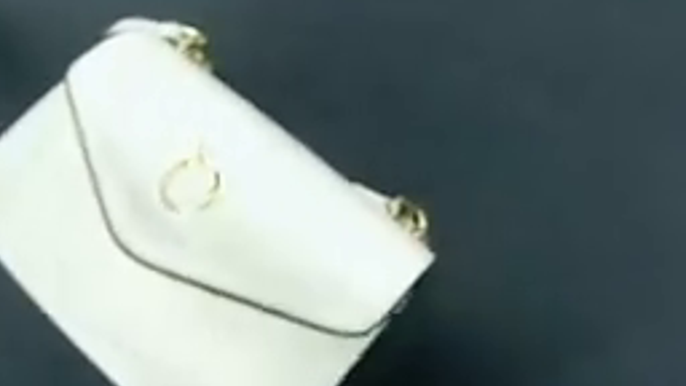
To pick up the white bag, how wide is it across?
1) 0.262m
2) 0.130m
2
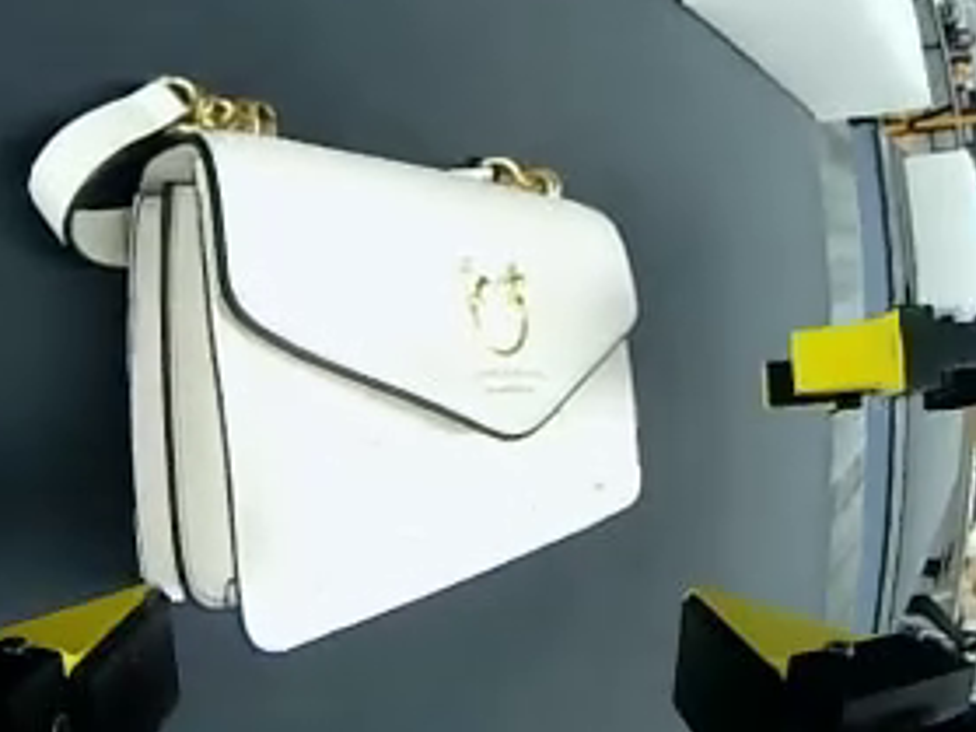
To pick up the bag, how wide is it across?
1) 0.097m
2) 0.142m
2
